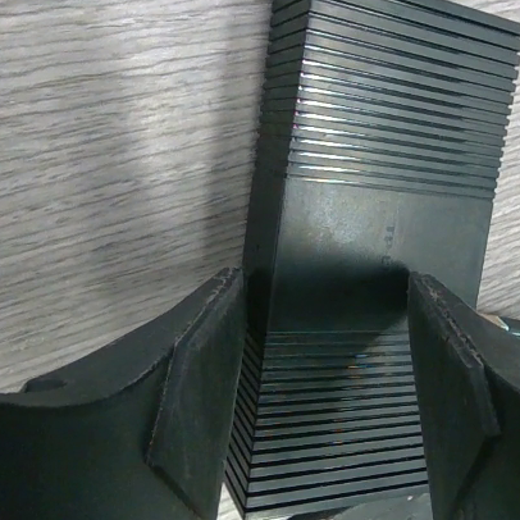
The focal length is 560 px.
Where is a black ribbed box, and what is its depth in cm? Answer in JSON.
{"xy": [388, 86], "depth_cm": 14.0}
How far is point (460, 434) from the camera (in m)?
0.085
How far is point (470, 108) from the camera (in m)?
0.152
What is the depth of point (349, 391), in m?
0.146
